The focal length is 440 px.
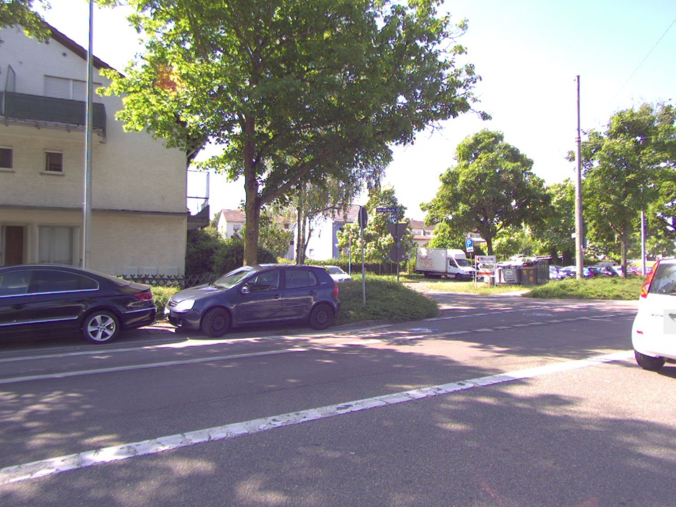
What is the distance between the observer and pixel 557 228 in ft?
230

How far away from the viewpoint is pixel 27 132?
15.6 meters

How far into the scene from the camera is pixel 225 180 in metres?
16.1

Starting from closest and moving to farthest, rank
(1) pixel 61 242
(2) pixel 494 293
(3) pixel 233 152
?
(3) pixel 233 152, (1) pixel 61 242, (2) pixel 494 293

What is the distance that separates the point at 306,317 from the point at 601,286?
56.4ft

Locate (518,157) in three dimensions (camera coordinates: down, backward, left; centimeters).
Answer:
(-582, -2848, -1133)

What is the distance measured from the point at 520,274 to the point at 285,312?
26.5 m

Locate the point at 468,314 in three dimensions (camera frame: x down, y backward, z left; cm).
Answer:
(167, -1285, -370)

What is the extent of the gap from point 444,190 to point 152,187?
59.4ft

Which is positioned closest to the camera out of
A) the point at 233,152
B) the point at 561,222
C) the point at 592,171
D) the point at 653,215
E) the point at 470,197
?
the point at 233,152

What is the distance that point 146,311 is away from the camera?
868 centimetres

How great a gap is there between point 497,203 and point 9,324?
3003cm

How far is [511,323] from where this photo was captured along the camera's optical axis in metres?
10.6

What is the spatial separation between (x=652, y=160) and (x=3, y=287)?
2897 cm

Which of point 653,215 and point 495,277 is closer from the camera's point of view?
point 495,277

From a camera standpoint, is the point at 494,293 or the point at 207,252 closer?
the point at 207,252

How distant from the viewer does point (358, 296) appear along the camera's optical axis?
1293cm

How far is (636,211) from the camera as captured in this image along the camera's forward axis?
27994mm

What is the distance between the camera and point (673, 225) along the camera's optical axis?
31.9 meters

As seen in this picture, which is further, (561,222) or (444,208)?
(561,222)

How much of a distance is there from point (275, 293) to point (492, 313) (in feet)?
21.7

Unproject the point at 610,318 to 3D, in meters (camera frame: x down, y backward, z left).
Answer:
(1.59, -11.64, -6.89)

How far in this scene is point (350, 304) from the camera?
12.0m
